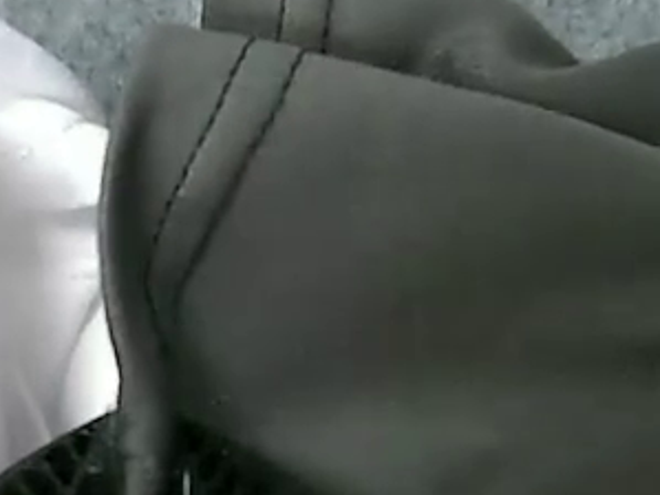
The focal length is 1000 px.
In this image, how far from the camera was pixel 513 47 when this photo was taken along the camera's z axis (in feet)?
0.480

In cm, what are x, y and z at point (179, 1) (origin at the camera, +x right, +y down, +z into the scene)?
(-2.3, -3.8, 15.5)

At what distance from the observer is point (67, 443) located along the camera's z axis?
4.63 inches

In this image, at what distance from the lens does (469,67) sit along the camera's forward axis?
0.144 meters

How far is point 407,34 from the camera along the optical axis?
0.472 feet

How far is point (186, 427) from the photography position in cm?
13.3

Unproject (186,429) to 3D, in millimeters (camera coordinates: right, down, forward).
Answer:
(-19, 24, 132)

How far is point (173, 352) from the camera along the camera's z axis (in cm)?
13.6

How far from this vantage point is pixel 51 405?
130mm

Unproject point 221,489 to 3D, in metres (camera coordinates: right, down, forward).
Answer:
(-0.013, 0.028, 0.116)

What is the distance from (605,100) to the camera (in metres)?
0.145

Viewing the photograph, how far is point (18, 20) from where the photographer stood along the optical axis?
15.1 centimetres
